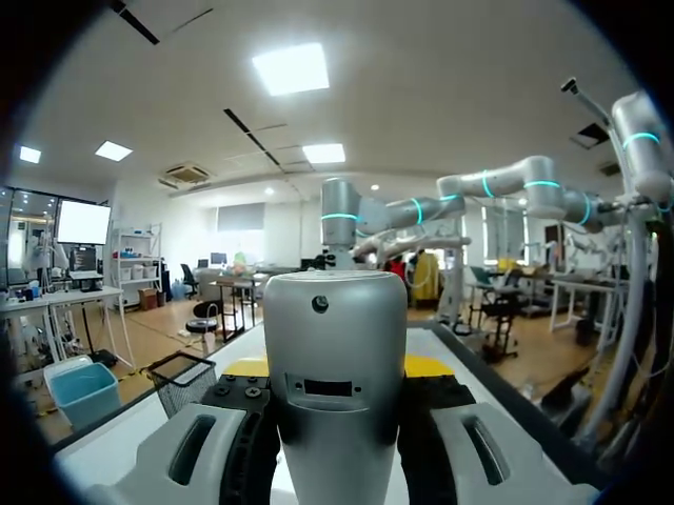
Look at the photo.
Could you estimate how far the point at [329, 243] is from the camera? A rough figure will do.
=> 60 cm
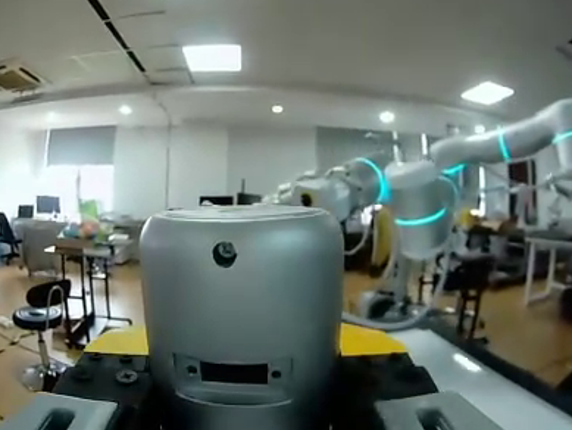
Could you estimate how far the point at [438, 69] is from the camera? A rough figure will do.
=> 310 cm
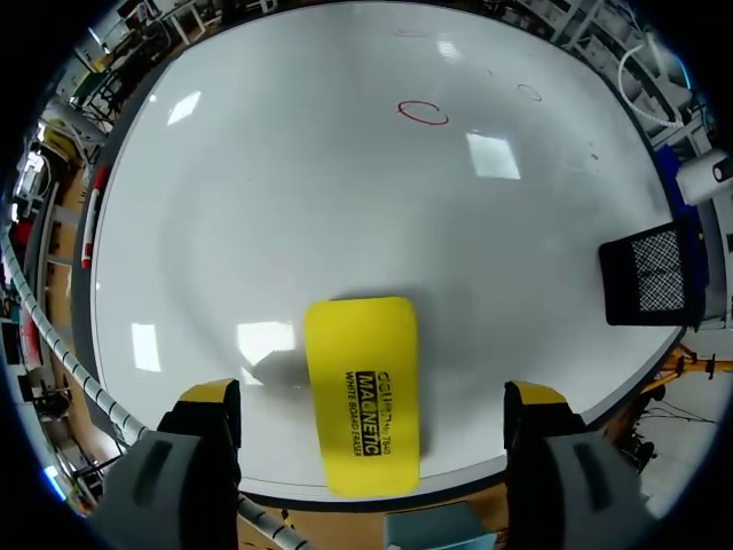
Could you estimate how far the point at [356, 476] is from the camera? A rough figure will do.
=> 9 cm
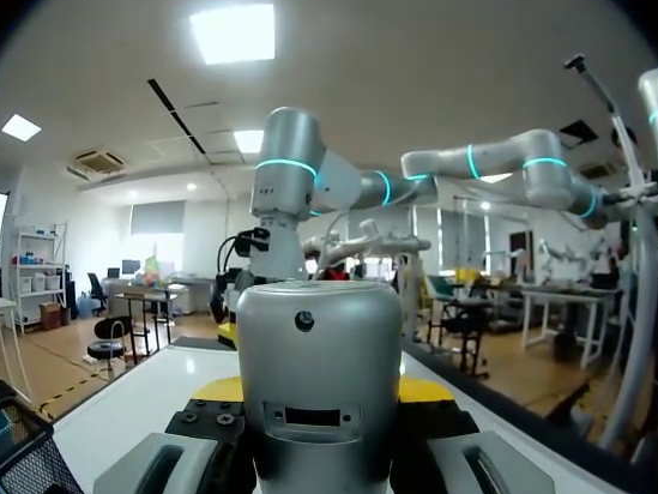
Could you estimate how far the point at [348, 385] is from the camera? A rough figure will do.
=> 6 cm
